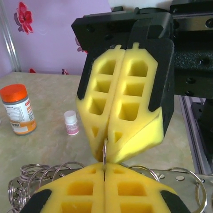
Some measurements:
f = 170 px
The off-center distance of the tiny white-capped vial @ (71, 123) from the gripper centerline is 7.5 centimetres to the left.
Projected onto the approach axis, the distance from the fingertips to the tiny white-capped vial @ (71, 123) comes to 24.6 centimetres.
